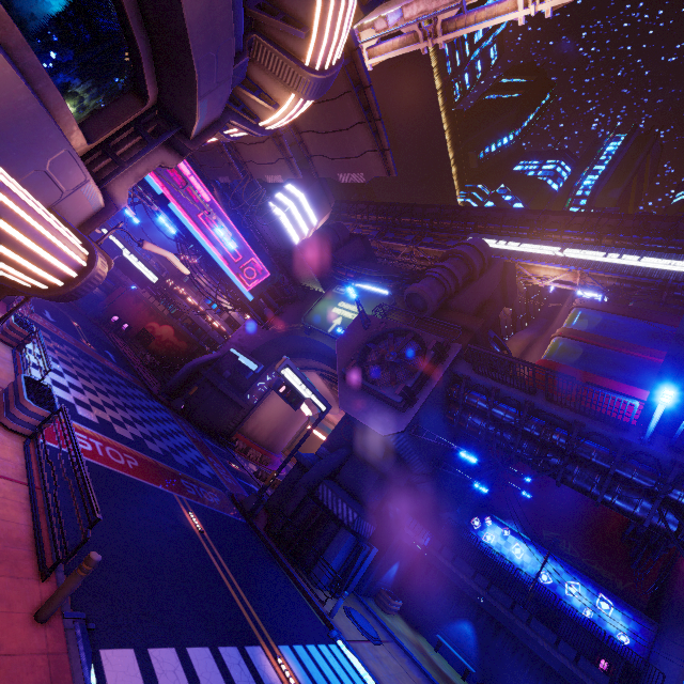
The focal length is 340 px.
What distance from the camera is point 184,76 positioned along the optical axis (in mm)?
4195

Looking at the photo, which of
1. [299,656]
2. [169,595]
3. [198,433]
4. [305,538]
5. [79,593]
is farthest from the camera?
[198,433]

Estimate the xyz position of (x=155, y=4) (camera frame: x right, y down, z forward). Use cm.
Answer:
(-191, -345, 349)

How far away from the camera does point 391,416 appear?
16.9 metres

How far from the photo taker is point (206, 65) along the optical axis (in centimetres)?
412

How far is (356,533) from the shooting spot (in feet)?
58.4

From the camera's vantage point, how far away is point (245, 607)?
34.1 ft

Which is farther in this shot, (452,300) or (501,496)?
(501,496)

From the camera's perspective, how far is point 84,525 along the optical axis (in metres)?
8.39

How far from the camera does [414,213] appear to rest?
60.6 metres

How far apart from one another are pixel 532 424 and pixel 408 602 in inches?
648

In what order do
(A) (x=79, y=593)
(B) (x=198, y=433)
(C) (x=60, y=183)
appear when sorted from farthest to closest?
1. (B) (x=198, y=433)
2. (A) (x=79, y=593)
3. (C) (x=60, y=183)

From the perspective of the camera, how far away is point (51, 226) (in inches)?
125

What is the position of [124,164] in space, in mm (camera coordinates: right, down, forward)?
(-3085, -2524, 4852)

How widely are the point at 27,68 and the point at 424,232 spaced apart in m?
58.7

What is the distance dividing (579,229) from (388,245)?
93.1 feet

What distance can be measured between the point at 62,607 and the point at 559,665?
24.9 metres

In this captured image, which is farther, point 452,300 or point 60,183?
point 452,300

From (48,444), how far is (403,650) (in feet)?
59.8

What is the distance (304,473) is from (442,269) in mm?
17389

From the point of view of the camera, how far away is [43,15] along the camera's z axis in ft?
10.4

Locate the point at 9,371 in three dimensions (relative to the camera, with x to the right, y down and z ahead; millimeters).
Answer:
(-11947, 1055, 12273)

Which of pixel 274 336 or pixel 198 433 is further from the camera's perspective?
pixel 274 336
